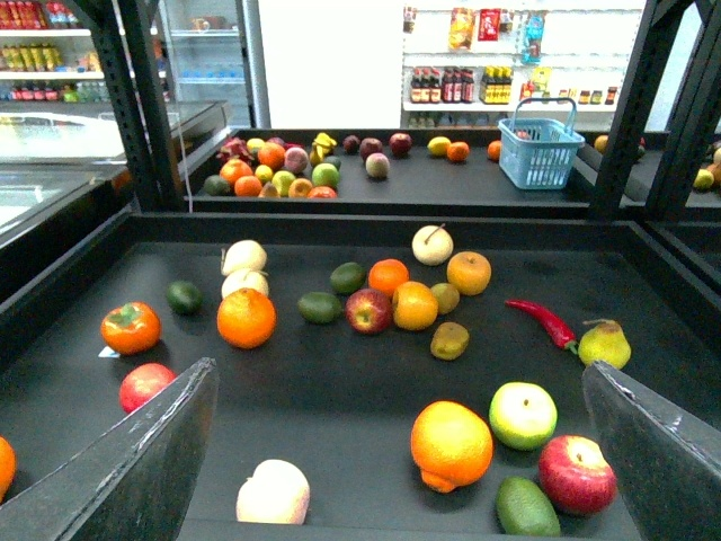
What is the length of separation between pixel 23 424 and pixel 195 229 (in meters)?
0.546

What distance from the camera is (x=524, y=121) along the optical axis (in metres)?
1.575

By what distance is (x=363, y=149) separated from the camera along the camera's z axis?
164.9 centimetres

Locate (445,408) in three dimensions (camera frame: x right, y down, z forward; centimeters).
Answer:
(10.2, 15.9, 53.7)

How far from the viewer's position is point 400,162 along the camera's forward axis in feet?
5.333

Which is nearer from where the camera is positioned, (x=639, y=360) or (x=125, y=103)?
(x=639, y=360)

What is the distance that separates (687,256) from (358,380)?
72.0 centimetres

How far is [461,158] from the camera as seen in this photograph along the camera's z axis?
163.3 centimetres

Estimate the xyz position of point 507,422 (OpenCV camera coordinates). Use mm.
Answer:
(187, 186, 568)

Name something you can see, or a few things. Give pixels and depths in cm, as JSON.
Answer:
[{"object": "red chilli", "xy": [542, 321], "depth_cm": 79.4}, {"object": "red apple", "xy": [576, 473], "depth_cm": 48.4}, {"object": "green apple", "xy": [524, 415], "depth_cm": 56.3}, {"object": "knobbly orange fruit", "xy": [451, 442], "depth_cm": 50.3}]

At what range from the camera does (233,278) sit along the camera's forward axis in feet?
2.682

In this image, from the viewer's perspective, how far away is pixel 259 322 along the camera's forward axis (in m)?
0.724

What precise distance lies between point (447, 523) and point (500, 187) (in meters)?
1.132

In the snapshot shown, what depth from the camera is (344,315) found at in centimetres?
83.1

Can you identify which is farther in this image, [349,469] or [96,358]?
[96,358]

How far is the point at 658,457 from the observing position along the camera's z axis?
7.8 centimetres

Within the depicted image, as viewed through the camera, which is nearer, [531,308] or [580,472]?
[580,472]

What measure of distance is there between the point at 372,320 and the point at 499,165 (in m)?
1.067
